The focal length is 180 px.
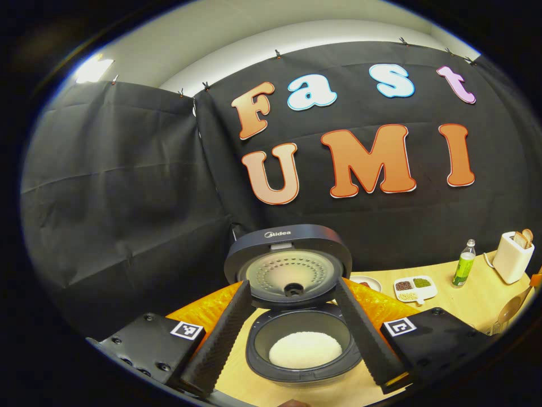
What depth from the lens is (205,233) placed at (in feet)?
3.156

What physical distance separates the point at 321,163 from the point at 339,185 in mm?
137

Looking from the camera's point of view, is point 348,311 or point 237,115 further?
point 237,115

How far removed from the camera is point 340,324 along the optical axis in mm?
302

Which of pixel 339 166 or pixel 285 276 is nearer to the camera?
pixel 285 276

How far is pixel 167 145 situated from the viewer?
0.842 m

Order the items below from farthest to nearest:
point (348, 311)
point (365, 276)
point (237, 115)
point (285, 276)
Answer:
point (237, 115), point (365, 276), point (285, 276), point (348, 311)

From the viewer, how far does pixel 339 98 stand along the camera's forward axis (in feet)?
2.036

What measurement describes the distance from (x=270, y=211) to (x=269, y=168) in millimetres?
261

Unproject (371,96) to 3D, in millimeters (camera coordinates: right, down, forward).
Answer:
(404, -512, 541)

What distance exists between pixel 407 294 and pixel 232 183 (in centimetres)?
111.0

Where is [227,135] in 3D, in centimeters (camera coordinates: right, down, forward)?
(-28.4, -48.4, 105.2)

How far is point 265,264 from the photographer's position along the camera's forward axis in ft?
1.012

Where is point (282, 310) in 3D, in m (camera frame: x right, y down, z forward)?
(0.023, 0.307, 0.385)

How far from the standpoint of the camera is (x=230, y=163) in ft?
3.571

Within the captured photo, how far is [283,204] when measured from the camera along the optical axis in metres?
0.930

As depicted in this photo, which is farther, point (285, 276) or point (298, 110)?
point (298, 110)

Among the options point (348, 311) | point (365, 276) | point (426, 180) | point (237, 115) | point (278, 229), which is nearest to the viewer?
point (348, 311)

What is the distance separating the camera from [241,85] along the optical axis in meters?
0.882

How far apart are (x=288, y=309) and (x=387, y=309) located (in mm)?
384

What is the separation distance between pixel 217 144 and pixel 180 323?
116.0cm

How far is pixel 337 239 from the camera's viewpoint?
0.253m

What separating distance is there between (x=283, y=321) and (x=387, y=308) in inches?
15.06
